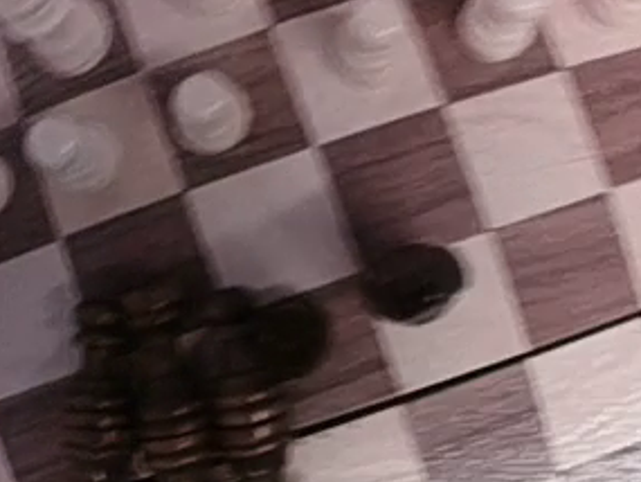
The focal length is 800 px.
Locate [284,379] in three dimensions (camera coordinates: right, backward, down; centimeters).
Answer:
(-0.7, -16.4, 2.9)

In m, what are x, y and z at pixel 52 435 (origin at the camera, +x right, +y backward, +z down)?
(-0.061, -0.172, 0.044)

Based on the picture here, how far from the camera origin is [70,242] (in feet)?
0.57

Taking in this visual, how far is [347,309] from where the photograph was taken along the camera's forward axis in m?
0.17

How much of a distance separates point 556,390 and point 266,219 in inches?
3.01

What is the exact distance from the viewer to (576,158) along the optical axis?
0.18m

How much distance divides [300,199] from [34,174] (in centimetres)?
6.1

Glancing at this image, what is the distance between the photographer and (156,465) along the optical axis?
15.7cm

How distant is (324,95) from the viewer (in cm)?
17.7

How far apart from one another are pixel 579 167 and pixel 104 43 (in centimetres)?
11.2

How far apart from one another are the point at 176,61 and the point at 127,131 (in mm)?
20

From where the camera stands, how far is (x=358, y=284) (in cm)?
17.5

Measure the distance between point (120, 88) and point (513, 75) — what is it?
9.0cm

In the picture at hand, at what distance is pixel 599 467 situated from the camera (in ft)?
0.57

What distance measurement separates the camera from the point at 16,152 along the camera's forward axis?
0.575 ft

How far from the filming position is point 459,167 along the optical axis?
177mm

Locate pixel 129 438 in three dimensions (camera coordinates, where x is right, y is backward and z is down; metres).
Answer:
(-0.040, -0.160, 0.041)

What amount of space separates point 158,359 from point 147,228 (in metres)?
0.03
